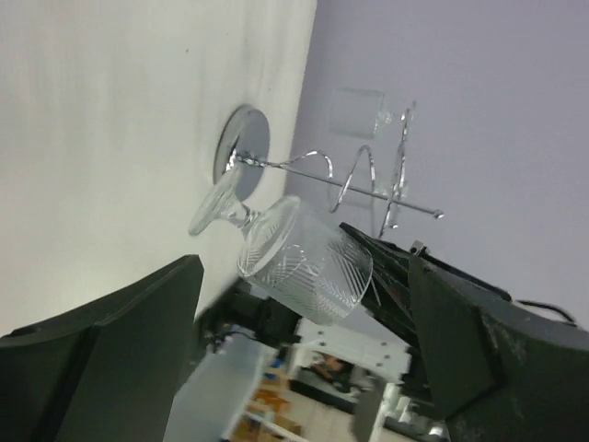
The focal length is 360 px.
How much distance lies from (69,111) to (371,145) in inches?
25.63

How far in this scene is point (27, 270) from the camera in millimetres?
258

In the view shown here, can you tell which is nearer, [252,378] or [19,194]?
[19,194]

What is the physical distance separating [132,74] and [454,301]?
0.999 feet

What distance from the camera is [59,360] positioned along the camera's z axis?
0.065 metres

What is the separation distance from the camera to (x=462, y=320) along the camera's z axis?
0.096 meters

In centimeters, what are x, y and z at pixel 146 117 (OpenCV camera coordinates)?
(-14.1, -9.6, 33.0)

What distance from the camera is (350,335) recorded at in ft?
2.029

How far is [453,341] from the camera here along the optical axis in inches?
4.03

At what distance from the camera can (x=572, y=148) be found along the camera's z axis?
68.0 cm

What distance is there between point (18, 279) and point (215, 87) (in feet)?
0.931

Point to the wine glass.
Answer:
(299, 261)

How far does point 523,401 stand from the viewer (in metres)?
0.070

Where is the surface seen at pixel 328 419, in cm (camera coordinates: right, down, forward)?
(36.6, 249.9, 451.1)

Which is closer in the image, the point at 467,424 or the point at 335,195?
the point at 467,424

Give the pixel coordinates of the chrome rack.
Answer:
[368, 177]

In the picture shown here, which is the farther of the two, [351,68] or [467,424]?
[351,68]

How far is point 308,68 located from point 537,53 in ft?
1.439

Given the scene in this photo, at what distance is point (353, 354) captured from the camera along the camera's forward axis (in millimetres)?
603
